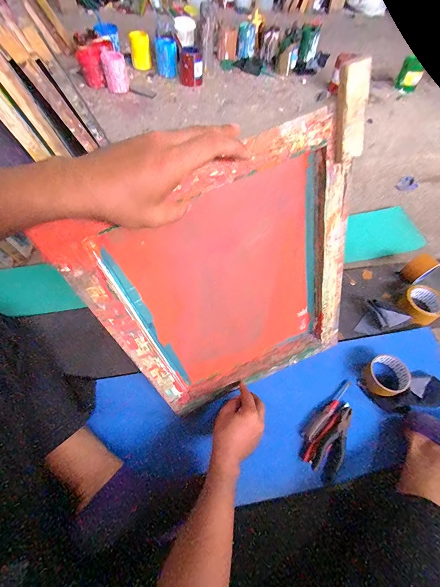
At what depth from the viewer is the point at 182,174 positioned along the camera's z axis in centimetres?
26.7

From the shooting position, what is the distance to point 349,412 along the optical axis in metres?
0.60

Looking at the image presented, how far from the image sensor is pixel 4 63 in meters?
0.66

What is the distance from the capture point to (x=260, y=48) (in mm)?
1498

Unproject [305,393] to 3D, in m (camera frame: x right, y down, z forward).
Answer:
(0.192, 0.224, 0.646)

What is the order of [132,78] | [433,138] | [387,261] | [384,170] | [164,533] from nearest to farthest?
[164,533]
[387,261]
[384,170]
[433,138]
[132,78]

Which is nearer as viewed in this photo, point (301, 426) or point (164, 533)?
point (164, 533)

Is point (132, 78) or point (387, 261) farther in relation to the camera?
point (132, 78)

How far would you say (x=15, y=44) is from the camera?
2.145 feet

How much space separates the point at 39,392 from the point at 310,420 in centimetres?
63.3

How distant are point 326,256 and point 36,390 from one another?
0.72 metres

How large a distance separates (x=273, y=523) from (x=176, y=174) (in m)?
0.56

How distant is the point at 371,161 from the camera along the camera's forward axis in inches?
42.65

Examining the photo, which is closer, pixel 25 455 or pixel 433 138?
pixel 25 455

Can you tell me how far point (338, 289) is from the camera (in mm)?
510

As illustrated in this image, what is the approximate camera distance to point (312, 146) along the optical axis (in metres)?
0.33

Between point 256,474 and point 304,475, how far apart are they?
0.295 ft

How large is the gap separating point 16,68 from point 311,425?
104.1 cm

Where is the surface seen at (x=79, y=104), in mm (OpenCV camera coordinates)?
(-388, -523, 798)

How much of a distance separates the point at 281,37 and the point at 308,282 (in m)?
1.54

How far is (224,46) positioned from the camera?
4.873 ft

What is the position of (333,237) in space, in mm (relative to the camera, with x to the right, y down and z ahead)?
(170, -84, 430)

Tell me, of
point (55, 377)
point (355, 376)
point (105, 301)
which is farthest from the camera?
point (55, 377)
